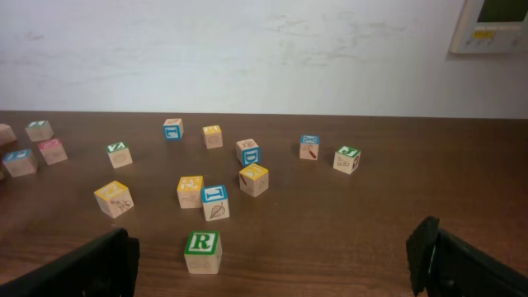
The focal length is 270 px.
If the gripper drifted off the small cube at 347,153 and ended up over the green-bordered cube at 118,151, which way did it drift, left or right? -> left
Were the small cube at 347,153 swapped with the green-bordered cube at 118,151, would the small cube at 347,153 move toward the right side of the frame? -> no
